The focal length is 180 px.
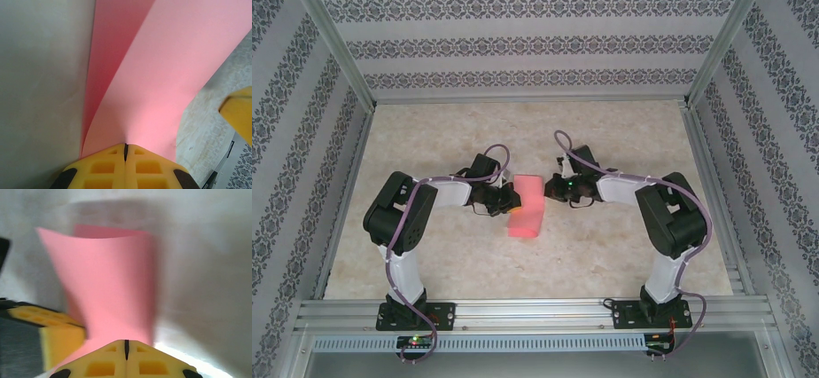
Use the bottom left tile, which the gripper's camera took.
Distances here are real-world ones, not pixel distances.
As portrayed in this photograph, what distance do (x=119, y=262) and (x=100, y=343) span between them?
2.84 inches

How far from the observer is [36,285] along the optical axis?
0.22 m

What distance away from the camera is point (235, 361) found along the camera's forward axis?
8.7 cm

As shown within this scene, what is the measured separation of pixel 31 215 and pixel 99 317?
154mm

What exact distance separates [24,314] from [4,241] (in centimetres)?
6.3

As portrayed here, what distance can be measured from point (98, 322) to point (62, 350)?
0.116 feet

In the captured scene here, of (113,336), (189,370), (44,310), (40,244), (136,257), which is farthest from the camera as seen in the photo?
(40,244)

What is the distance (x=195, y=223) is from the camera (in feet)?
0.30

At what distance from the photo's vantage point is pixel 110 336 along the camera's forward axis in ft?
0.47

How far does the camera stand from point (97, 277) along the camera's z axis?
0.473ft

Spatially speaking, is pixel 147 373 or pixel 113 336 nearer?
pixel 147 373

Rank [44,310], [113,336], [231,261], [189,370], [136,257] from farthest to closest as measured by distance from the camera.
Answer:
[44,310] → [113,336] → [136,257] → [231,261] → [189,370]

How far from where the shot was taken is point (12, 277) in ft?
0.89

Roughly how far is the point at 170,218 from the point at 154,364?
76 mm

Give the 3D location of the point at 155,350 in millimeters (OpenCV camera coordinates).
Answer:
(13, 29, 78)

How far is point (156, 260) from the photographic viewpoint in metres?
0.11

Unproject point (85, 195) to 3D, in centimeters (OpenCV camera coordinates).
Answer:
(-3.3, -7.2, 14.4)

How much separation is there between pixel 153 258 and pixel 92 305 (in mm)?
72

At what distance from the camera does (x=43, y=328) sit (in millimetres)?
134

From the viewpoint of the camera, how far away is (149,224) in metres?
0.11

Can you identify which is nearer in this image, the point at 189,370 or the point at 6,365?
the point at 189,370

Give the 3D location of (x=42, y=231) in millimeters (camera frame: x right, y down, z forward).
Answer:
(-92, -57, 196)

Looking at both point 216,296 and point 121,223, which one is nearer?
point 216,296
